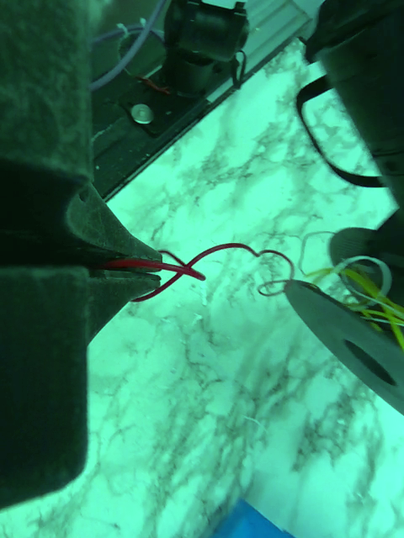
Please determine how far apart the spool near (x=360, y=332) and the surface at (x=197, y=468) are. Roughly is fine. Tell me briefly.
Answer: About 25 cm apart.
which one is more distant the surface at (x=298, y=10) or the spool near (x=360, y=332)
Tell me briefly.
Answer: The surface at (x=298, y=10) is deeper.
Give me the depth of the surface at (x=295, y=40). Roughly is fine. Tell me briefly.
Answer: 63 cm.
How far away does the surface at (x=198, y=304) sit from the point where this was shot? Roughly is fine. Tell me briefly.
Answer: 44 cm from the camera.
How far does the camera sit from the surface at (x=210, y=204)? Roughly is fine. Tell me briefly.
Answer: The depth is 49 cm.
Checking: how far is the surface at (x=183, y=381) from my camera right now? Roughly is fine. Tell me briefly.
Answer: 41 cm.
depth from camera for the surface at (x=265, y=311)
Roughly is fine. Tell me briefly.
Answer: Approximately 46 cm.
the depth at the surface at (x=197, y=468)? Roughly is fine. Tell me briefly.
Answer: Roughly 39 cm.
